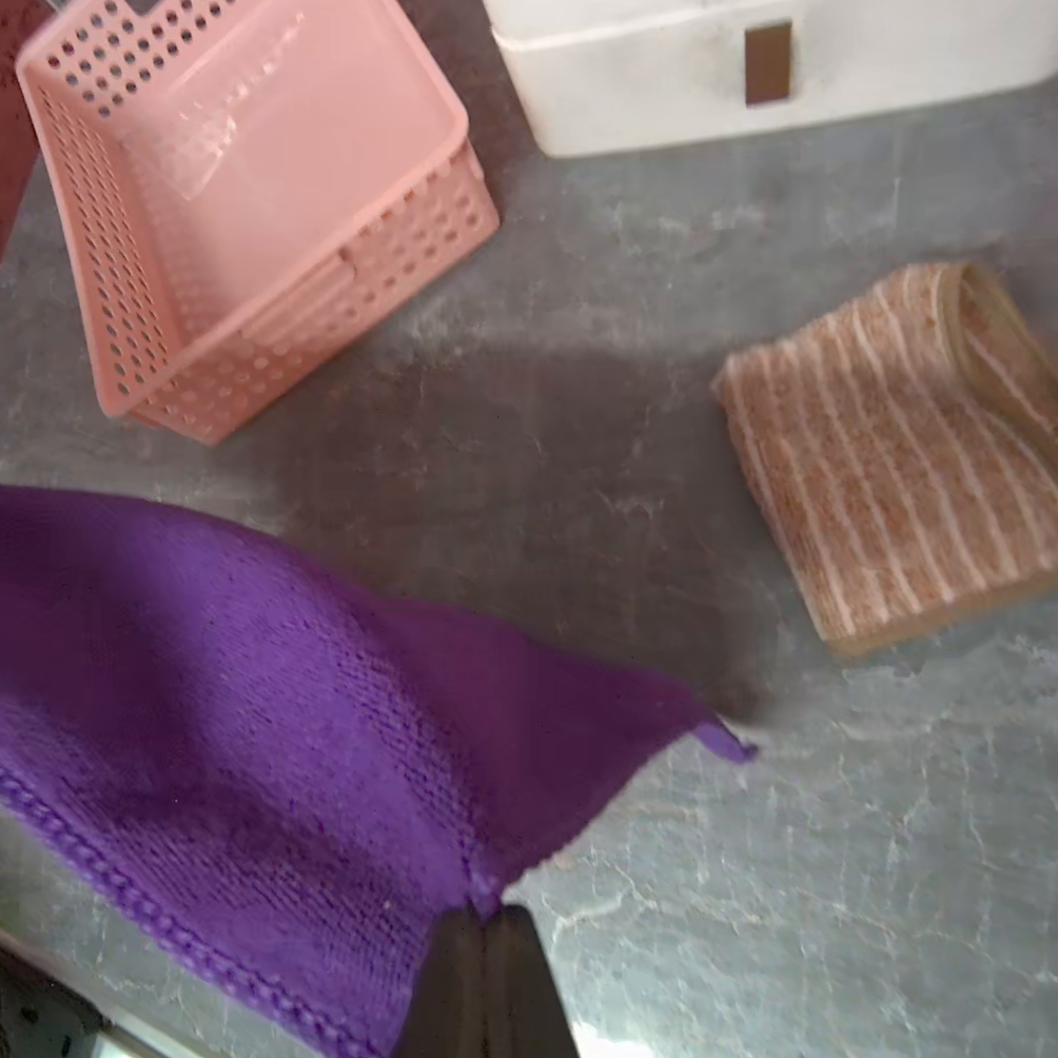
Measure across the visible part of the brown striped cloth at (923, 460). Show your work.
Actual span ≈ 13.7 cm
Edges: (850, 304), (992, 606)
Apparent span = √((992 - 850)² + (606 - 304)²) = 334 px
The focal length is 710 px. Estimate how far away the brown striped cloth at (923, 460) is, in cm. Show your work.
Depth = focal length × actual span / apparent span = 710 × 13.7 / 334 = 29.1 cm
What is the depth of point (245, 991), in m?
0.104
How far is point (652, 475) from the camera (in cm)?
36.9
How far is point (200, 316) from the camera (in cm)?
51.7
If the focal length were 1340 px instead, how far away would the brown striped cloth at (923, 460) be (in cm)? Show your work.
Depth = focal length × actual span / apparent span = 1340 × 13.7 / 334 = 55.0 cm
